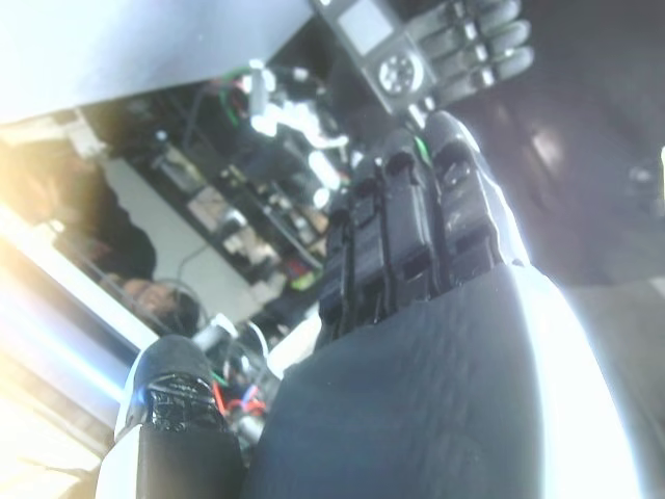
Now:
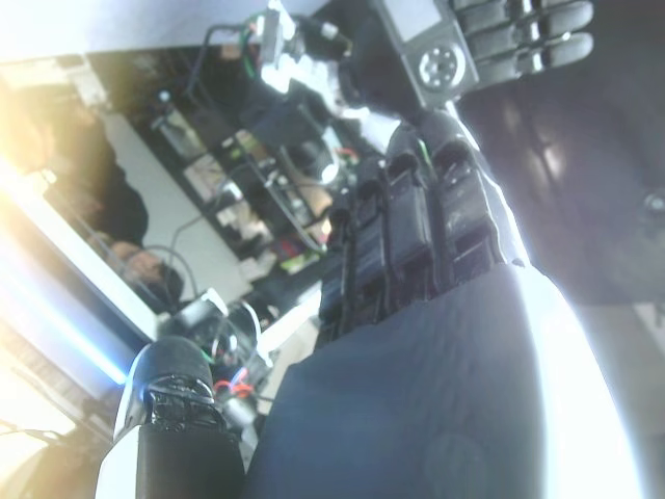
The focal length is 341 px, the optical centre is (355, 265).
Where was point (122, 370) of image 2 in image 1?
hidden
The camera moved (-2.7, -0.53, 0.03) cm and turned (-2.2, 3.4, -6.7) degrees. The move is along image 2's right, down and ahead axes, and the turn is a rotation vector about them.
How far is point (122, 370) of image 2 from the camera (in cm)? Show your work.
Same point in image 1: hidden, so can't triangulate
Estimated depth ≈ 43.6 cm
